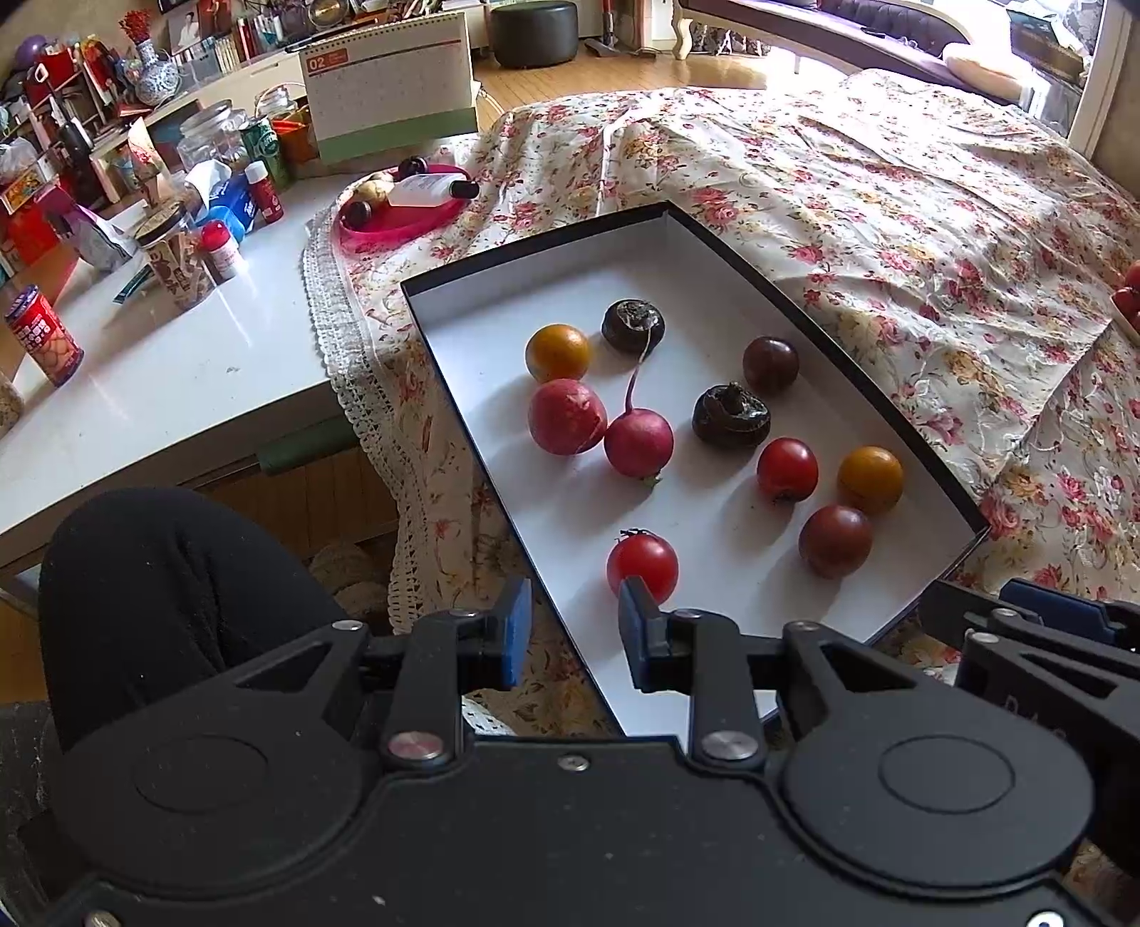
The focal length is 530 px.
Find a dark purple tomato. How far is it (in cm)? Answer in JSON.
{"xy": [770, 364], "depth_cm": 29.6}
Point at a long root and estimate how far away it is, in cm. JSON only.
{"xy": [638, 441], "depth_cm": 26.4}
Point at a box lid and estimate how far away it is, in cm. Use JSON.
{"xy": [499, 299], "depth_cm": 36.8}
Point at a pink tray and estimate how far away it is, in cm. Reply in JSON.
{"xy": [407, 218], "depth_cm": 58.5}
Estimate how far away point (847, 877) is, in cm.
3.6
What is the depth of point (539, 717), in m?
0.228
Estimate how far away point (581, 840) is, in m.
0.046
